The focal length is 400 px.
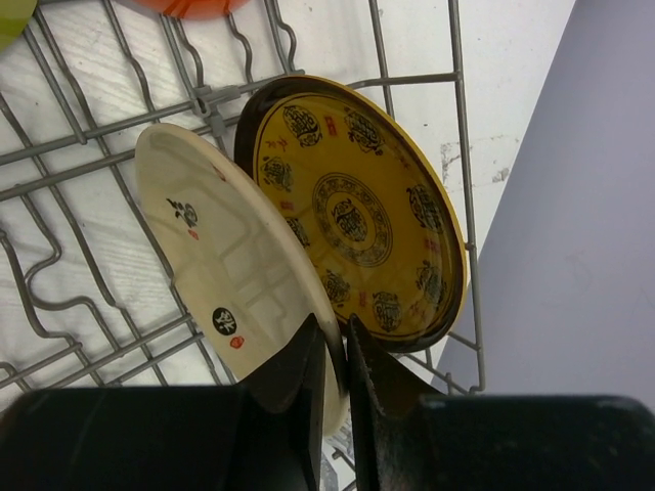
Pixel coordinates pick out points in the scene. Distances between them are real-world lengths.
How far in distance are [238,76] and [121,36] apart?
0.06 m

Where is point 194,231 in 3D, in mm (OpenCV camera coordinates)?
(-72, -10, 207)

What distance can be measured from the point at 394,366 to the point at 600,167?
0.40 meters

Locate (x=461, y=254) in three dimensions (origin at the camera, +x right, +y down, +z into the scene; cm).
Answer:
(4.8, 0.1, 15.4)

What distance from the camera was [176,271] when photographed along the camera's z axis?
23.0 cm

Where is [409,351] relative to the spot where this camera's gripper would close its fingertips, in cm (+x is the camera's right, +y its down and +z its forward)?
(3.9, 3.3, 5.6)

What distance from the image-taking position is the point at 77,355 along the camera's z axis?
22.1 cm

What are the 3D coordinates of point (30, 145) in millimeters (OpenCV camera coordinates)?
(-141, -49, 183)

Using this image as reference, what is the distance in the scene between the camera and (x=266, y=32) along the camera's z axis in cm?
22.9

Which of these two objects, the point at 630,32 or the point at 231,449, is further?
the point at 630,32

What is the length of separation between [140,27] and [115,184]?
0.08 meters

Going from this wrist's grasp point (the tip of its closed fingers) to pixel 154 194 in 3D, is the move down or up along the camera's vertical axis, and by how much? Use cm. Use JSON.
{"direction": "up", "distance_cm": 4.6}

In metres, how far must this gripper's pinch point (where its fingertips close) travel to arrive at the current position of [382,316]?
0.09

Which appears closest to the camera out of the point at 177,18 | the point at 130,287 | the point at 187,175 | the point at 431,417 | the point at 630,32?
the point at 431,417

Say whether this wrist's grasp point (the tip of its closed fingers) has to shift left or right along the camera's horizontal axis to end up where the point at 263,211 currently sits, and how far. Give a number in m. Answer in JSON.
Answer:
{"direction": "left", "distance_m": 0.021}

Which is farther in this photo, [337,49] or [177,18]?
[337,49]

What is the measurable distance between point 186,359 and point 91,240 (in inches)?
3.78

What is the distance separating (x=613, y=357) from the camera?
35.3cm

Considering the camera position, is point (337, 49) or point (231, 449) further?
point (337, 49)

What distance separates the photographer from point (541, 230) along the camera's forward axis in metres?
0.42

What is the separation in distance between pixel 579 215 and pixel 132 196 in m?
0.39

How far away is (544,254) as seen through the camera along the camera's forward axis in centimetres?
41.3

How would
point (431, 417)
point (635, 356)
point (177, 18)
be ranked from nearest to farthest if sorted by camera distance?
point (431, 417) → point (177, 18) → point (635, 356)

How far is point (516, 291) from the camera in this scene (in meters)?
0.43

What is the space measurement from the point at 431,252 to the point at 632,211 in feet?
0.97

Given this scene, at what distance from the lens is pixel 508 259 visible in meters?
0.44

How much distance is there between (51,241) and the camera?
0.656 ft
